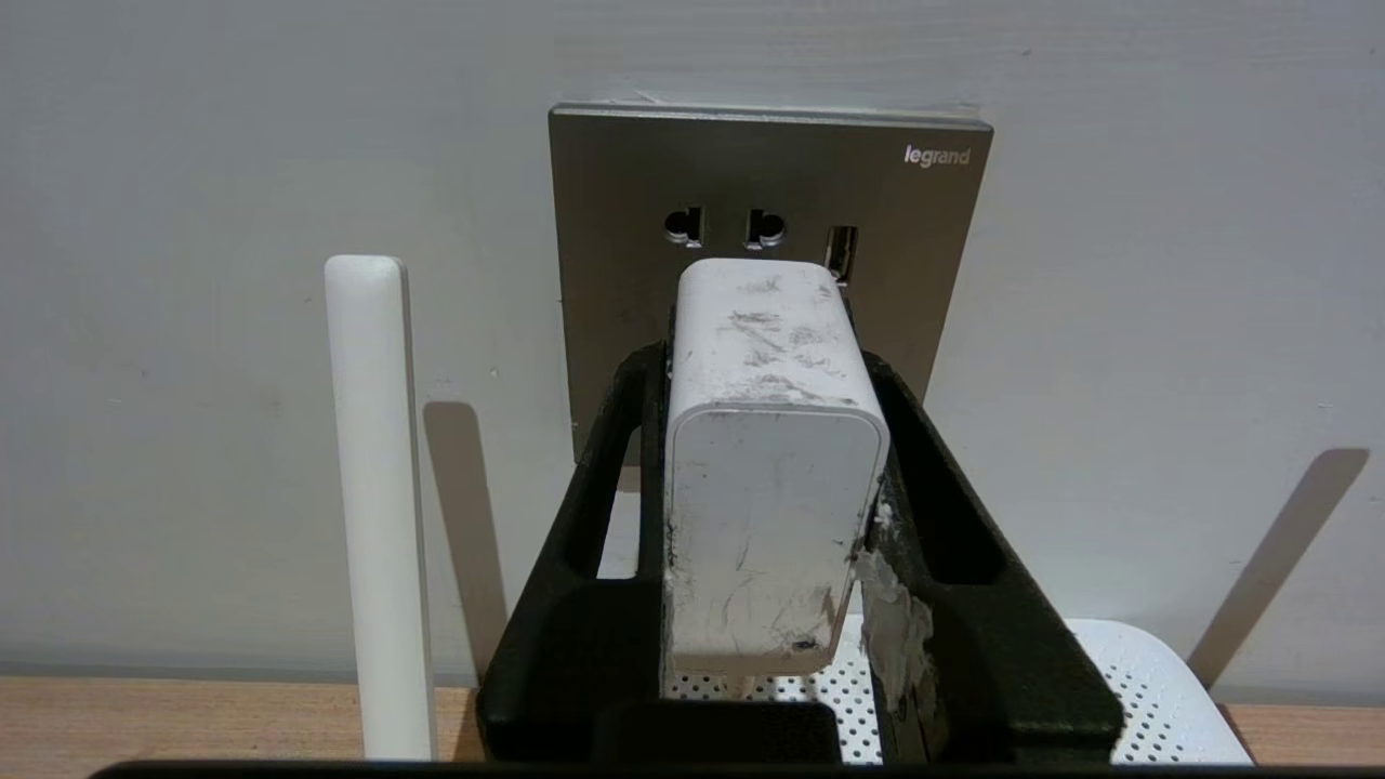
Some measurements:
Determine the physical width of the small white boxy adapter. I'd estimate 3.0cm.
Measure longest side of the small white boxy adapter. I'd guess 7.0cm.
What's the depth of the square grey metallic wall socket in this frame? I'd estimate 13.9cm.
